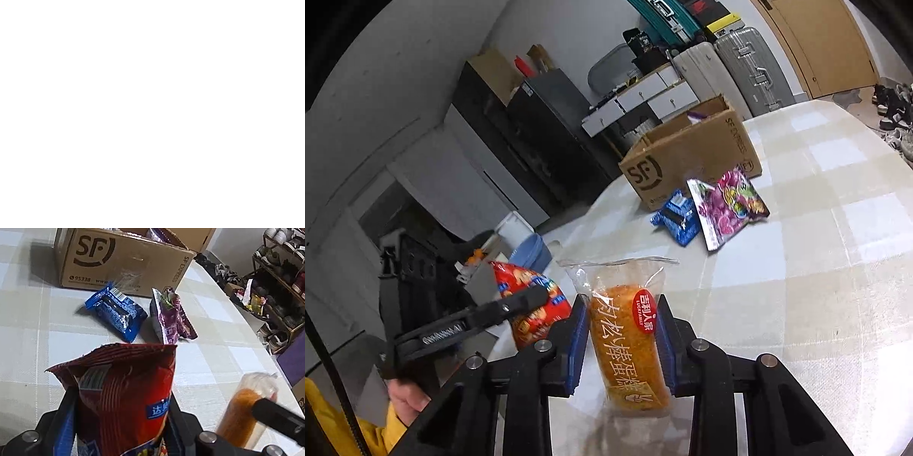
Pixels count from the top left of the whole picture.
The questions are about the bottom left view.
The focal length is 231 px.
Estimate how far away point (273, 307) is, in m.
1.504
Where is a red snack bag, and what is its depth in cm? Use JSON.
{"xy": [126, 425], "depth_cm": 8.5}
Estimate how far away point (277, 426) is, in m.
0.119
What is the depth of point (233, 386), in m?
0.296
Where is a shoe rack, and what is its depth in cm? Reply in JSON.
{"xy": [301, 265], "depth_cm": 132.0}
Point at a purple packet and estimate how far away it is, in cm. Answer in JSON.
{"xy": [171, 317], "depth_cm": 30.5}
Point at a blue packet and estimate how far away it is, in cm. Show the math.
Pixel: (117, 309)
Endpoints: (95, 292), (139, 329)
Size in the image = √((139 − 95)² + (329 − 292)²) = 57 px
True size ≈ 7.6 cm
Depth = focal length × true size / size in the image = 231 × 7.6 / 57 = 30.8 cm
